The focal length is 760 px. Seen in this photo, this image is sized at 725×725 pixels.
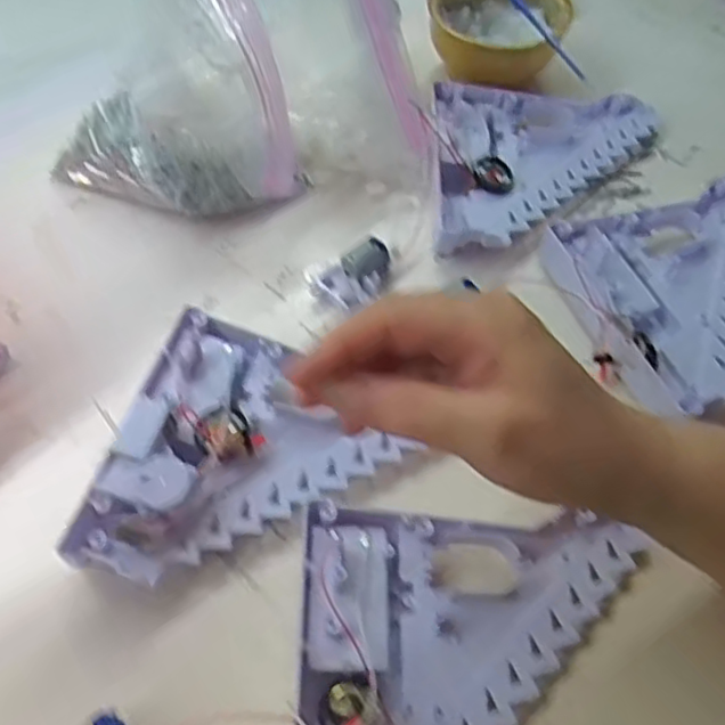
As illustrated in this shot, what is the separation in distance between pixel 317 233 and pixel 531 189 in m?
0.14

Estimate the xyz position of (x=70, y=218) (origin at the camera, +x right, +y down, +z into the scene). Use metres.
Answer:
(-0.180, -0.089, 0.473)

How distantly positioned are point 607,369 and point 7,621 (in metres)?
0.32

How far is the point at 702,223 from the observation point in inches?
17.76

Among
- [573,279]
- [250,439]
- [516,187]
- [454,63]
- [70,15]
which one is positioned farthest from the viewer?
[70,15]

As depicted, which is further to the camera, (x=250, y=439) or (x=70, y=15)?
(x=70, y=15)

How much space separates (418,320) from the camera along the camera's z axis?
9.95 inches

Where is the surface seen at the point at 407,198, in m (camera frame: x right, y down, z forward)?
(0.029, -0.105, 0.479)

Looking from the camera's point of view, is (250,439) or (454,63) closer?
(250,439)

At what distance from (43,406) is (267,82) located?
20.8 centimetres

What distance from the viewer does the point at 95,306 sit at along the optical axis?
0.44m

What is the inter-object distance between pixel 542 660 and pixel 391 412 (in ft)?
0.48

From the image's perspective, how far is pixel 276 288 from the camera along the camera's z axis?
446 millimetres

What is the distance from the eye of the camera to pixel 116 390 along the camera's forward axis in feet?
1.34

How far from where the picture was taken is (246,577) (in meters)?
0.35

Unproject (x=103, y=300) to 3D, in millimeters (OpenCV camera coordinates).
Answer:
(-149, -36, 442)

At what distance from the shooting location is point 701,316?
0.42 m

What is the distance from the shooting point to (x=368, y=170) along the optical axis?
487 mm

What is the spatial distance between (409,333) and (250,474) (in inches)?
5.75

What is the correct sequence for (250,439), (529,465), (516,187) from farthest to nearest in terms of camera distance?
(516,187) > (250,439) > (529,465)

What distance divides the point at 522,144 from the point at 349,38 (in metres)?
0.13

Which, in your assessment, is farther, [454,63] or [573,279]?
[454,63]

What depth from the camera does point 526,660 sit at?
12.73 inches
